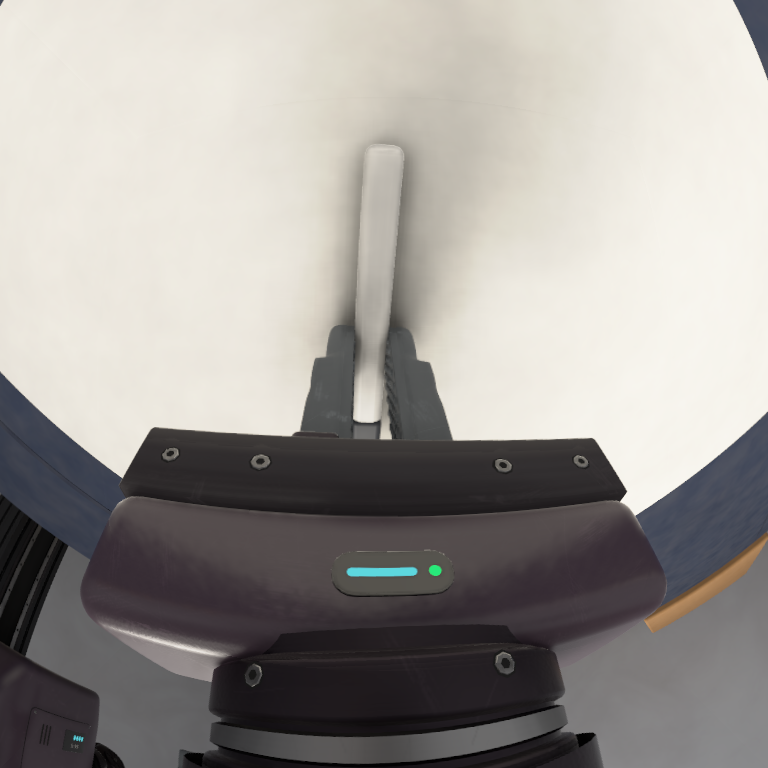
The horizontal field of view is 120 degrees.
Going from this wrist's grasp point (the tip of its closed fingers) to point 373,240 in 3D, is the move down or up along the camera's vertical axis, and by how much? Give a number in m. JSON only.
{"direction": "up", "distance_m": 0.035}

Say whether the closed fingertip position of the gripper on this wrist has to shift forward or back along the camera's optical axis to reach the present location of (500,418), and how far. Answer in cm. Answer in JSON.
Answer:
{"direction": "forward", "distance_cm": 3.7}

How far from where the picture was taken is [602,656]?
42.97 inches

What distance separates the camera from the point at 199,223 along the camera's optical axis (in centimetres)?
13.2

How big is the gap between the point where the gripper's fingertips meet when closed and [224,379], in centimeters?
7.8

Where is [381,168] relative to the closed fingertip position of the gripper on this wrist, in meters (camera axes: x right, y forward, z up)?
(0.005, -0.051, 0.057)

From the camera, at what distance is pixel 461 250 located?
146mm

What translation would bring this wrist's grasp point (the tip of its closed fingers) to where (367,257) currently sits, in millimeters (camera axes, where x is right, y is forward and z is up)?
(0, -33, 30)

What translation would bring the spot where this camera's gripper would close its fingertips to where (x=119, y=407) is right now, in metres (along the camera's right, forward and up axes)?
(-0.156, 0.020, -0.032)

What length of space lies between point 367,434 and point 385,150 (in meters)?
0.126

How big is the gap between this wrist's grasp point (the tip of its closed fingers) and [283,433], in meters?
0.076

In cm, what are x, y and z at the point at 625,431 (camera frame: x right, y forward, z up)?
(16.8, 21.5, -3.3)

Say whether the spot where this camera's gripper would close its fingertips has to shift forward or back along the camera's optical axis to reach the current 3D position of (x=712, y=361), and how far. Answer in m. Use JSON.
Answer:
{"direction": "forward", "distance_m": 0.022}

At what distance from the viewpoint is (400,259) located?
5.80 inches

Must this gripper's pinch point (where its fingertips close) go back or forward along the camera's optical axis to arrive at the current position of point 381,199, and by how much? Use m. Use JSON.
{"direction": "back", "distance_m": 0.045}

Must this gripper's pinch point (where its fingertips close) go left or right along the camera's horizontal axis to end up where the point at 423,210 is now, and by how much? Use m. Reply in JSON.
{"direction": "right", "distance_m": 0.022}

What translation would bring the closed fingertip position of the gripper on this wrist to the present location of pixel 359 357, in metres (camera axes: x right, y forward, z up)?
(-0.004, -0.008, -0.006)

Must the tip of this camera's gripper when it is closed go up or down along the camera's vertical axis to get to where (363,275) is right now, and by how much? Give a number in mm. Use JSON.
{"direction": "up", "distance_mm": 24}

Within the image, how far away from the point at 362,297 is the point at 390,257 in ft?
0.063
